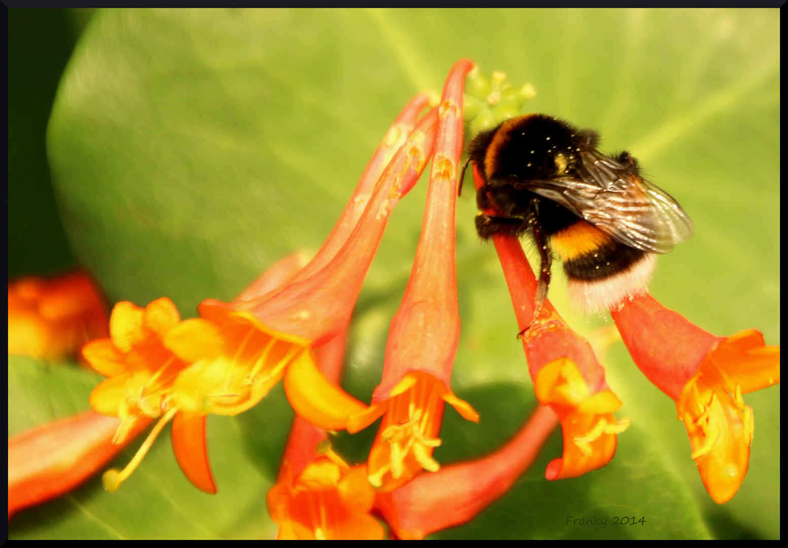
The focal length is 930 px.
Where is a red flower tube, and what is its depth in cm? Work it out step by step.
Location: (423, 325)
Endpoints: (398, 486), (464, 63)
Span in the image = √((464 - 398)² + (486 - 63)²) = 428 px
Physical span ≈ 3.7 cm
Distance = focal length × physical span / span in the image = 930 × 3.7 / 428 = 8.0 cm
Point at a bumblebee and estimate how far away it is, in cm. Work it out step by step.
Location: (576, 207)
Endpoints: (478, 135), (653, 267)
Span in the image = √((653 - 478)² + (267 - 135)²) = 219 px
Physical span ≈ 2.2 cm
Distance = focal length × physical span / span in the image = 930 × 2.2 / 219 = 9.3 cm
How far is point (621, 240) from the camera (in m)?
0.089
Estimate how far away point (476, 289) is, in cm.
12.3
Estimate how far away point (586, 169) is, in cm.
9.2
